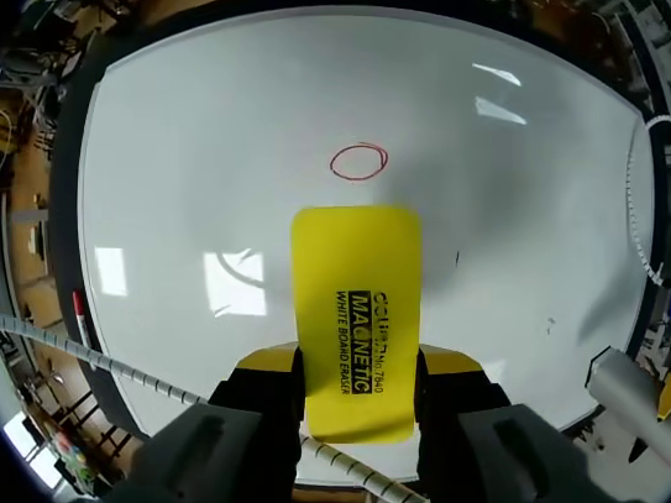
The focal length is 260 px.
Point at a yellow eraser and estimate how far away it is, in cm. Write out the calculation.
Location: (356, 283)
Opposite edges: (297, 326), (420, 323)
Apparent span = sqrt((420 - 297)^2 + (326 - 323)^2) = 123 px
Real span: about 4.4 cm
Depth = focal length * real span / apparent span = 260 * 4.4 / 123 = 9.3 cm
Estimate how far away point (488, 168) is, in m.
0.205
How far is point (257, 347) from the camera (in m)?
0.213
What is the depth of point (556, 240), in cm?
21.6
